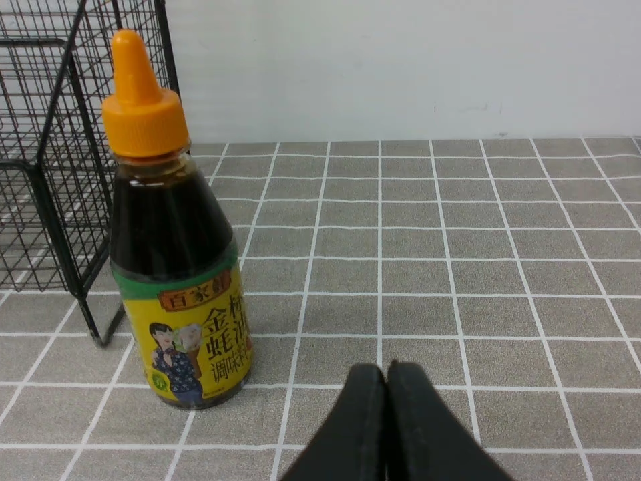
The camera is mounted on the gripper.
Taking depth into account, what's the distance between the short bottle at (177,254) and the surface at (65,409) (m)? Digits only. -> 0.127
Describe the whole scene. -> A dark bottle with an orange nozzle cap and a yellow and green label stands on the left of a grey surface marked with white grid lines. Part of a black wire rack is behind it, and a plain white wall or panel is at the back. The dark tips of a gripper show at the bottom, and the right side of the surface is empty.
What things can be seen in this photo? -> A sauce bottle, a black wire rack, gripper fingers
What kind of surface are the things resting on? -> A grey surface with a white grid
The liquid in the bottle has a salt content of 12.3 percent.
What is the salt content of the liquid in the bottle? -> 12.3 percent
